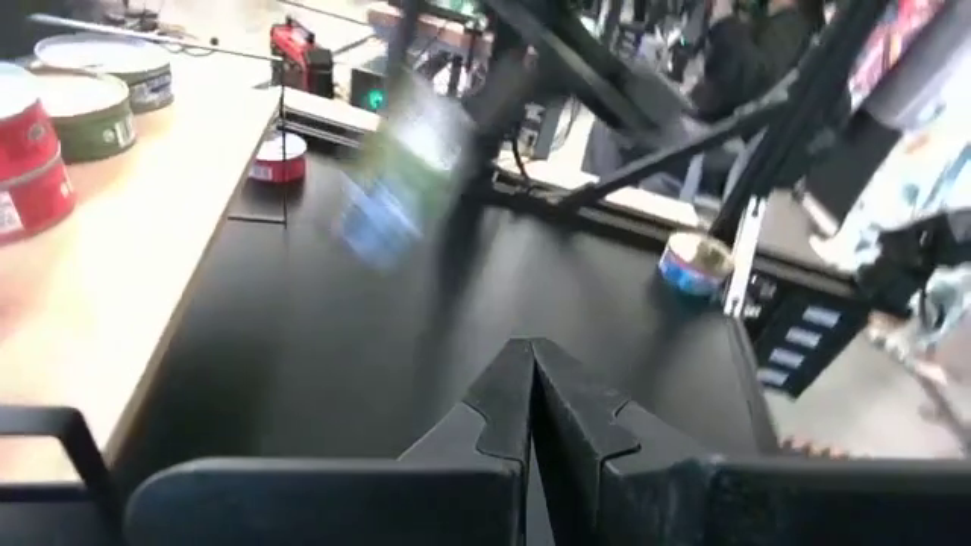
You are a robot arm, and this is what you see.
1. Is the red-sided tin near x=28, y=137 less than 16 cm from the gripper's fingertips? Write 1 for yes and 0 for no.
0
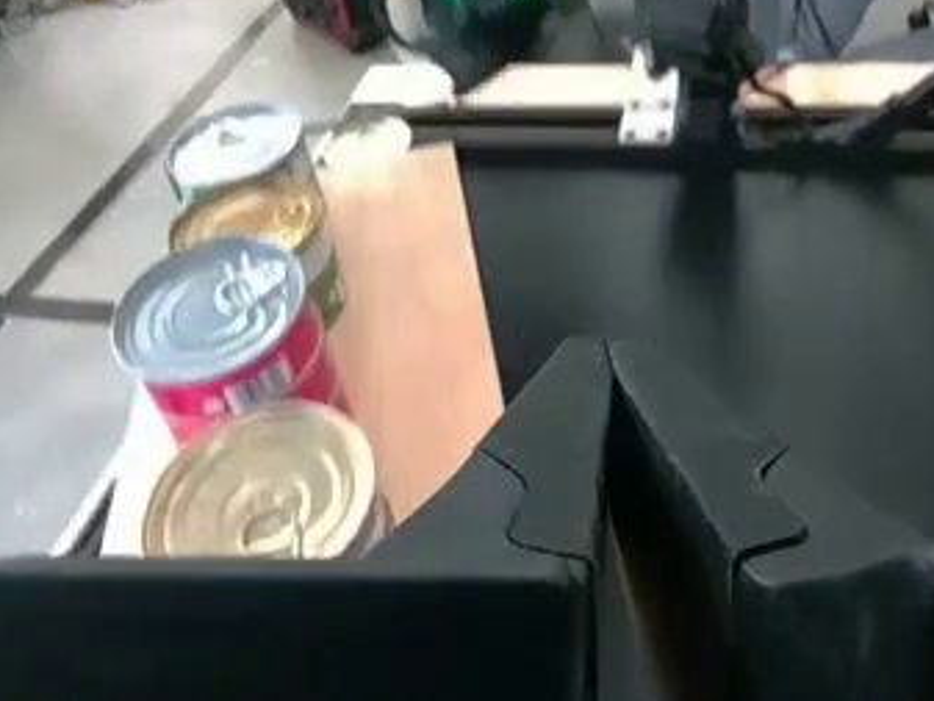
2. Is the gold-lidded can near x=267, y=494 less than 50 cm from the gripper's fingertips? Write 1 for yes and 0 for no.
1
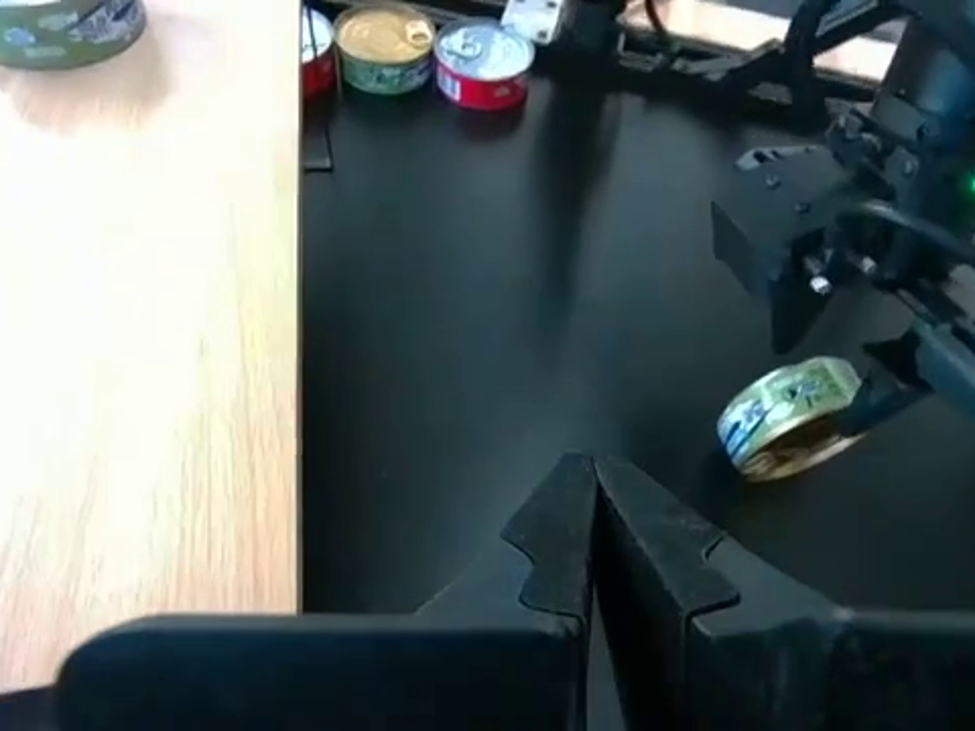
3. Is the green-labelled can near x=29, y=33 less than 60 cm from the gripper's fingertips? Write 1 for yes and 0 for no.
1
